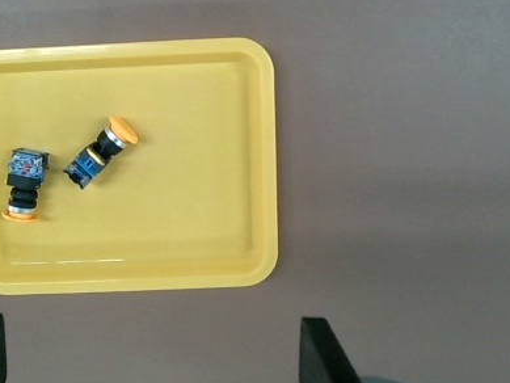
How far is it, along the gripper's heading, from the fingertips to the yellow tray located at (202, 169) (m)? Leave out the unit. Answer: 0.394
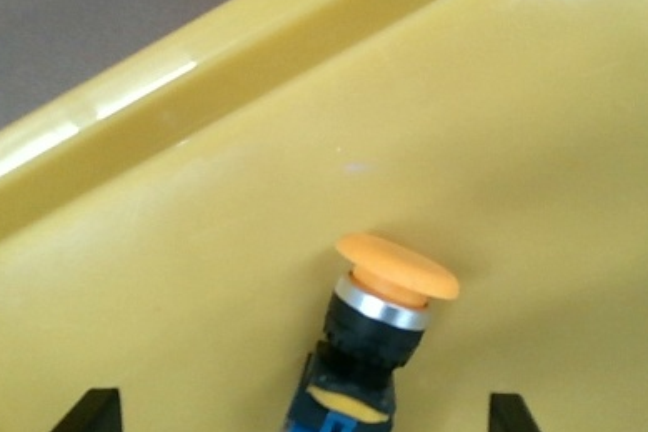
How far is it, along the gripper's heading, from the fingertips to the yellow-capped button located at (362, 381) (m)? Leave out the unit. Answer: 0.015
